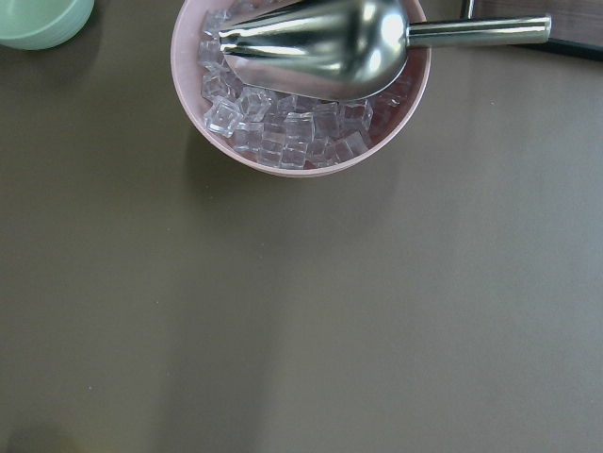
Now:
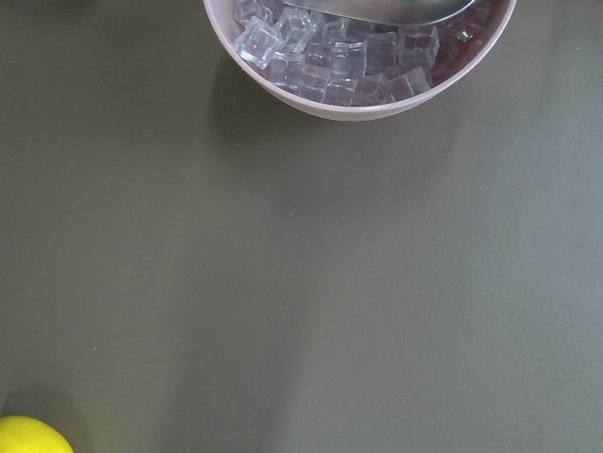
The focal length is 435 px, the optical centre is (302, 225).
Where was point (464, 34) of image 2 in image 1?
[393, 101]
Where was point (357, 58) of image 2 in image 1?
[306, 125]
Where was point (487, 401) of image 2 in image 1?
[438, 409]
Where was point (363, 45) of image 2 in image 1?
[310, 116]
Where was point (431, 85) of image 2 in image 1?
[368, 145]
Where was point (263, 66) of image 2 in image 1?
[228, 135]
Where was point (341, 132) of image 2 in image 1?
[300, 183]
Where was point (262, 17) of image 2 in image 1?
[225, 94]
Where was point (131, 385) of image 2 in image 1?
[124, 419]
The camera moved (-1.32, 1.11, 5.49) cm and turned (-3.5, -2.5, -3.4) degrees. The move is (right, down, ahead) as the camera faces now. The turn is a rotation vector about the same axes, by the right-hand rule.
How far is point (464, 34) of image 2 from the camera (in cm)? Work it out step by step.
Match in image 1: (393, 101)
Lens distortion: small
Without the rotation = (393, 101) rotated by (3.5, 2.5, 3.4) degrees = (423, 77)
Parallax in y = 77 − 34 = 43 px
Pixels from centre = 77 − 225 = -148 px
Depth = (focal length × move down − pixels from centre × move ahead) ÷ parallax = (435 × 1.11 − (-148) × 5.49) ÷ 43 = (482.85 − (-812.52)) ÷ 43 = 1295.37 ÷ 43 = 30.1 cm
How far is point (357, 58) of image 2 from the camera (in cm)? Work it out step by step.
Match in image 1: (306, 125)
Lens distortion: small
Without the rotation = (306, 125) rotated by (3.5, 2.5, 3.4) degrees = (332, 97)
Parallax in y = 97 − 58 = 39 px
Pixels from centre = 97 − 225 = -128 px
Depth = (focal length × move down − pixels from centre × move ahead) ÷ parallax = (435 × 1.11 − (-128) × 5.49) ÷ 39 = (482.85 − (-702.72)) ÷ 39 = 1185.57 ÷ 39 = 30.4 cm
